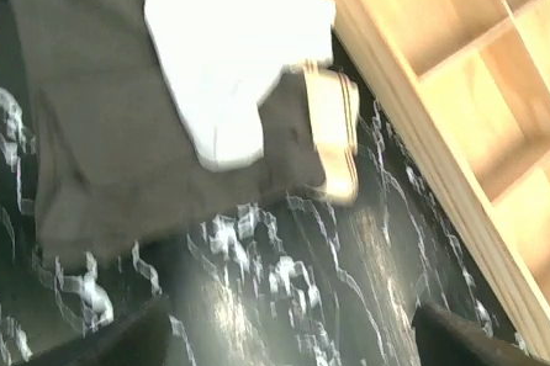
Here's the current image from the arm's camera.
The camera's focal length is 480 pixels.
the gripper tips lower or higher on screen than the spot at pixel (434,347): higher
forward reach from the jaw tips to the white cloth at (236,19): 23 cm
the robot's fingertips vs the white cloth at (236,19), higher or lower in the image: lower
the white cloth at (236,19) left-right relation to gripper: left
